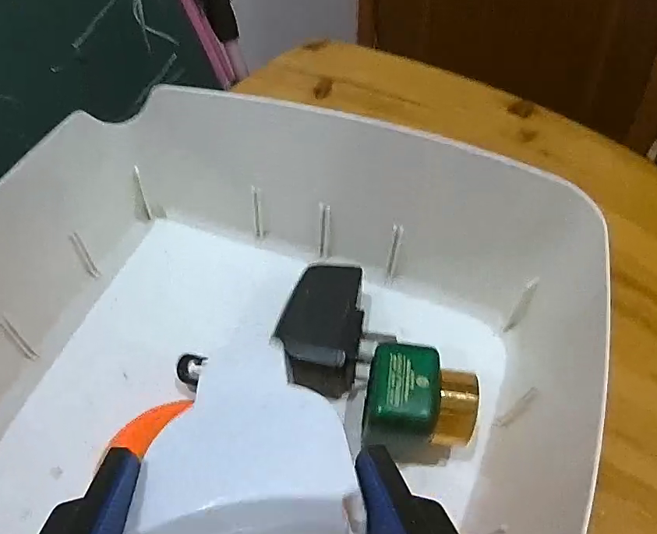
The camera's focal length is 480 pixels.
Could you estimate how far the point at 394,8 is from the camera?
The distance between the lens and the point at 394,8 is 129.1cm.

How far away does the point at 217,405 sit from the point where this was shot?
From the viewpoint of this photo, the point at 217,405 is 12.0cm away.

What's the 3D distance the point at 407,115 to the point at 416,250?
A straight line from the point at 407,115 to the point at 416,250 would be 18.0cm long.

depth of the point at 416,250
The range from the camera to the point at 416,250 is 23.6cm.

